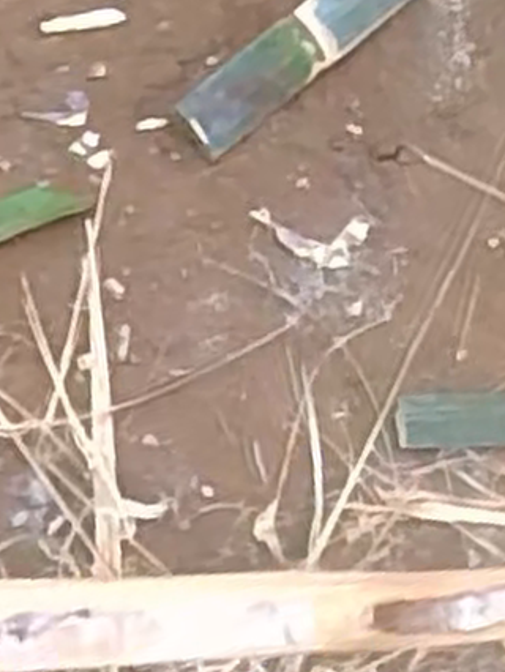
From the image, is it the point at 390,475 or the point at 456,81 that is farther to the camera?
the point at 456,81

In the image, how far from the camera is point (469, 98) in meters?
0.785

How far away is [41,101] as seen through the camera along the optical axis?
30.72 inches

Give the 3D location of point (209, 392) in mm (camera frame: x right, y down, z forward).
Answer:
(-23, 29, 677)

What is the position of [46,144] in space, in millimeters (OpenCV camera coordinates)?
(-125, -117, 766)

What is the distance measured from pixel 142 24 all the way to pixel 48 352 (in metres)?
0.257

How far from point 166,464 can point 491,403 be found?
0.170m

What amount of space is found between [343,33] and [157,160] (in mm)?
147

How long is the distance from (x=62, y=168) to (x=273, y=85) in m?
0.138

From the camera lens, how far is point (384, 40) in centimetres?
80.6

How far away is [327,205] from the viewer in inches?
29.05

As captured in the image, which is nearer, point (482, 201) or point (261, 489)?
point (261, 489)

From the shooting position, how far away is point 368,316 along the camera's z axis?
0.694 metres

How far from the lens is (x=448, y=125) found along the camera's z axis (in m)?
0.778

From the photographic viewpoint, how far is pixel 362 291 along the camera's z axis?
0.707 m

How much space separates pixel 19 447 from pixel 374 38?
0.350m

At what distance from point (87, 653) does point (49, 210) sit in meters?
0.331

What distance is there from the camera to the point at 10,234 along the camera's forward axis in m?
0.721

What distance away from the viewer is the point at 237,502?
0.646 m

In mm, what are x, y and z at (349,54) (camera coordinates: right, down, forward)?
(62, -181, 795)
